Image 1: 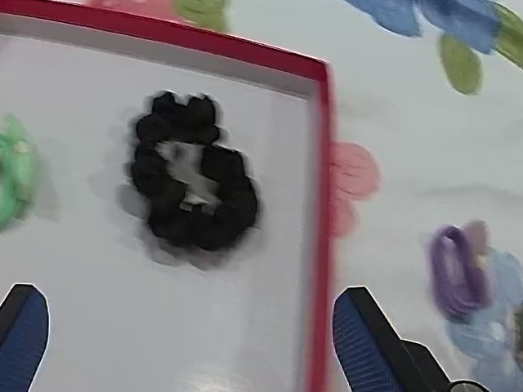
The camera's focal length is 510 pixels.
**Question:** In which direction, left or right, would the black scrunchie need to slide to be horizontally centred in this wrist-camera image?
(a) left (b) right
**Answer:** b

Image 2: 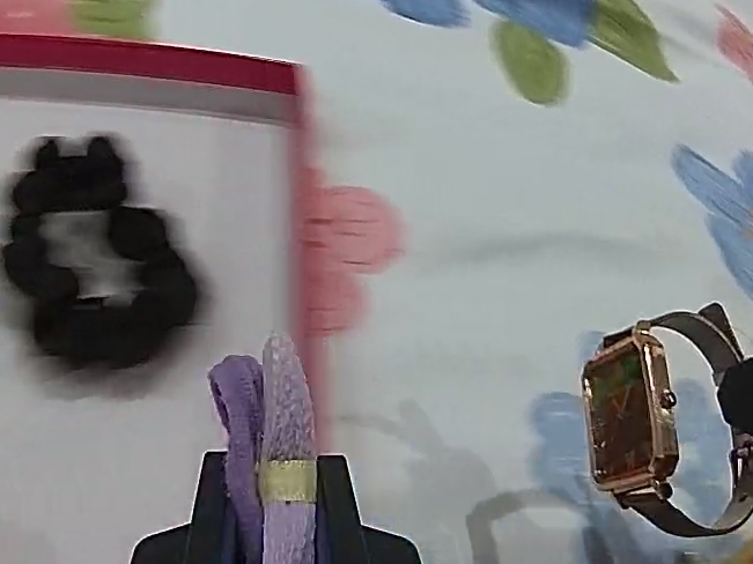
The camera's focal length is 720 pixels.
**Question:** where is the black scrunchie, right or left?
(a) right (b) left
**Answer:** b

